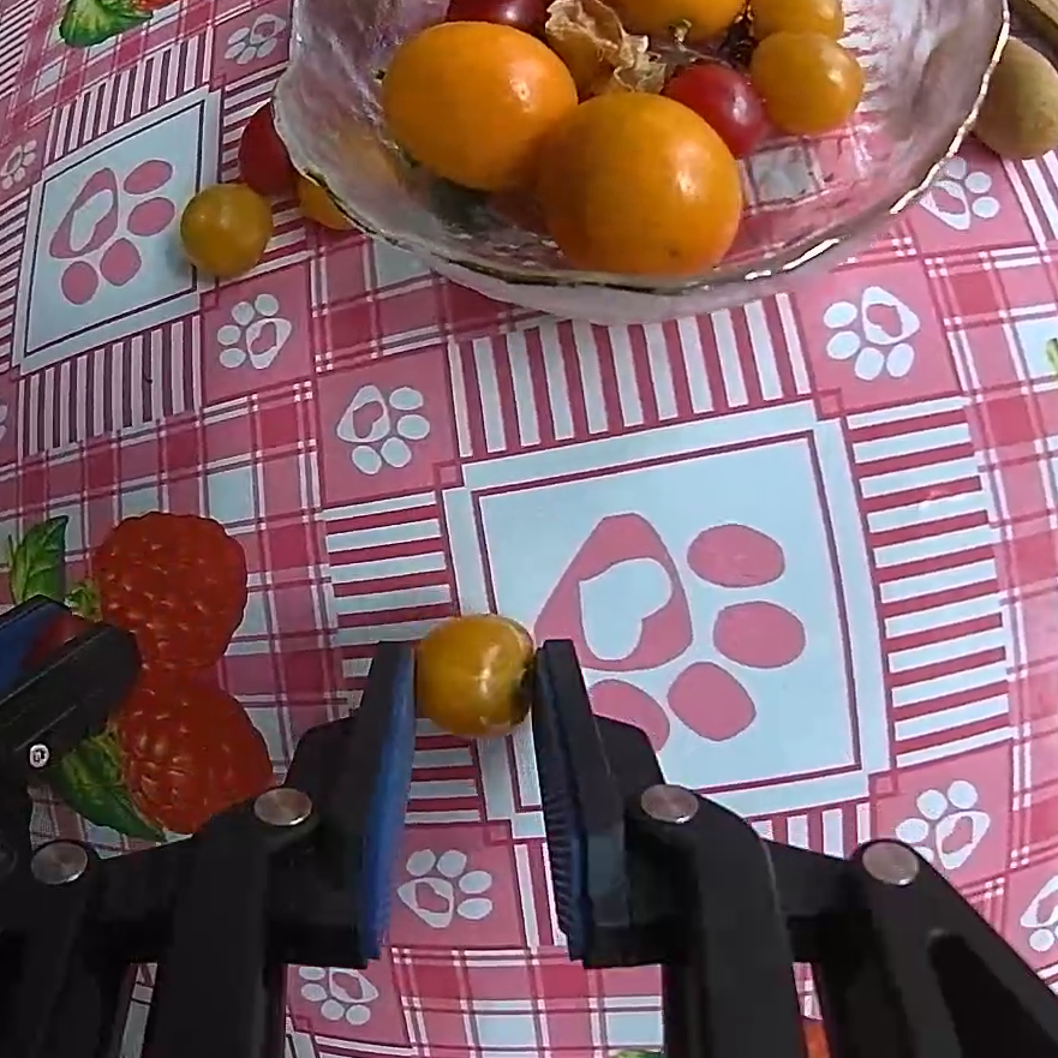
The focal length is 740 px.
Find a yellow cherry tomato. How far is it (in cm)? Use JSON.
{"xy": [471, 665], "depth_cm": 11.7}
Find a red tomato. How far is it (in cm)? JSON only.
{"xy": [711, 90], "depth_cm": 11.8}
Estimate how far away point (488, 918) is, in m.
0.130
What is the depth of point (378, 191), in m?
0.120
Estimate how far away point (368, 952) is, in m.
0.064
